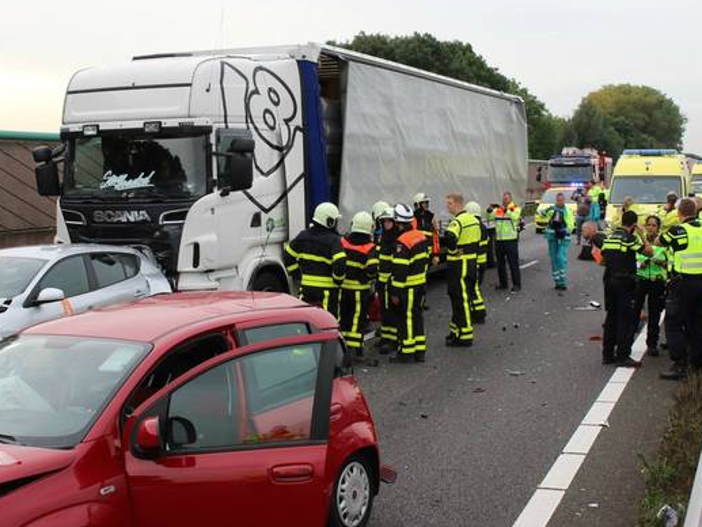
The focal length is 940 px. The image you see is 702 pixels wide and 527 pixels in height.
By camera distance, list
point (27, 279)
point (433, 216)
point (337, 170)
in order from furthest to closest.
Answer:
point (433, 216) → point (337, 170) → point (27, 279)

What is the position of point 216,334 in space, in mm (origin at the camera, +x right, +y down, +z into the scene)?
(-680, 360, 4745)

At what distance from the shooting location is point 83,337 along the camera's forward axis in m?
4.65

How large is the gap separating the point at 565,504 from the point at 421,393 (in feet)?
10.7

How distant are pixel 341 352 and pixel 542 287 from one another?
41.0 ft

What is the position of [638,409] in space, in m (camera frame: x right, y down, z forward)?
(2.61, 1.32, 8.46)

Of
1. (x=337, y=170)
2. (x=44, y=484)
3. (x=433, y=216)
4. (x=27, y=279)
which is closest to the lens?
(x=44, y=484)

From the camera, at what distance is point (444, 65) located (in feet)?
219

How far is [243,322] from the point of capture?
491 centimetres

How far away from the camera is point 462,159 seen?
57.9 feet

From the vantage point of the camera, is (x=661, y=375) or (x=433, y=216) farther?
(x=433, y=216)

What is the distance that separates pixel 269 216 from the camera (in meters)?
11.1

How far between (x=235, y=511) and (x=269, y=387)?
670 millimetres

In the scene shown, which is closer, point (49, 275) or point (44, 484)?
point (44, 484)

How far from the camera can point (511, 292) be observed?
1667 centimetres

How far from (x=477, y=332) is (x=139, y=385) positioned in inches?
347

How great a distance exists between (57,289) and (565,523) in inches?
215

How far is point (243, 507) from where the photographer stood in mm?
4427

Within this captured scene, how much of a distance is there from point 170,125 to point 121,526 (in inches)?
273

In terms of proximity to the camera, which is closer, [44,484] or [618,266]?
[44,484]

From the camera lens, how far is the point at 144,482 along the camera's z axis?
4158mm

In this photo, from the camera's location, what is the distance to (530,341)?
11916 mm

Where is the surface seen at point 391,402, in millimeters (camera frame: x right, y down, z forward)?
(384, 1311, 8824)
